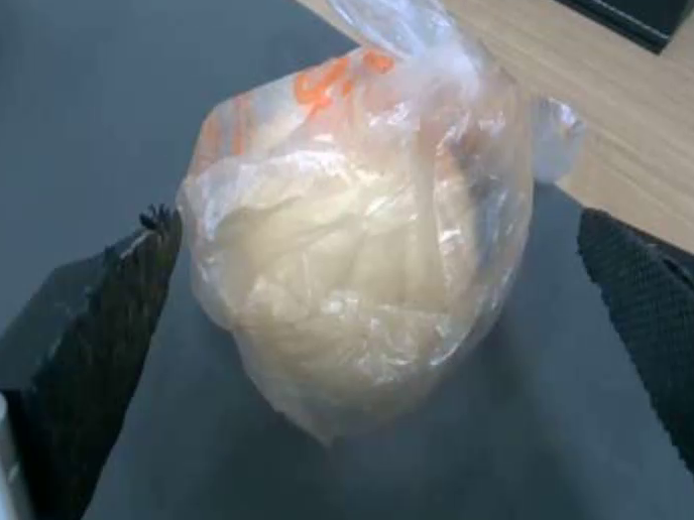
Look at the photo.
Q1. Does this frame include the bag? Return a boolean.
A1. True

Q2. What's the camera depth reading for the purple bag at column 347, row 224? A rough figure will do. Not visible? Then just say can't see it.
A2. can't see it

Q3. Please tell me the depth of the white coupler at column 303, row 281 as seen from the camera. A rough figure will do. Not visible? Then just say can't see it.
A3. can't see it

